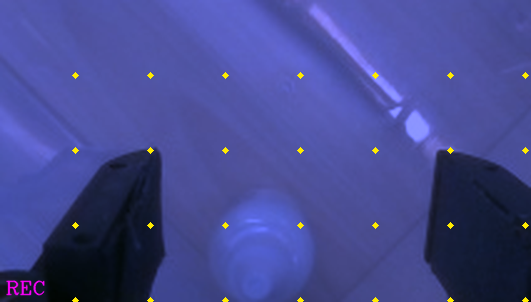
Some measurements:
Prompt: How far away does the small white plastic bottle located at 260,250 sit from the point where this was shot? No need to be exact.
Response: About 20cm.

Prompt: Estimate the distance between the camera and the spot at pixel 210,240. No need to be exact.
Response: About 21cm.

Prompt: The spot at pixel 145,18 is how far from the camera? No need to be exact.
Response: About 21cm.

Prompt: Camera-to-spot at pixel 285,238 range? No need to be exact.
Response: About 20cm.

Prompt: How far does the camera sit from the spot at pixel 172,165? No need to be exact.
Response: About 21cm.

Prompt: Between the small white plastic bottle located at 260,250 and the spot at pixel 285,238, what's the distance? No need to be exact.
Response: About 1cm.

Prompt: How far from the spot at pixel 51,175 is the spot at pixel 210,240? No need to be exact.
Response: About 7cm.

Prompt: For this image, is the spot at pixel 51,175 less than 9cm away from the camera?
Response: Nope.

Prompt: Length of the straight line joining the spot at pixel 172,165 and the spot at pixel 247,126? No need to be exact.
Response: About 3cm.

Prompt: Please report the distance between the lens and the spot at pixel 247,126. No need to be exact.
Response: About 21cm.

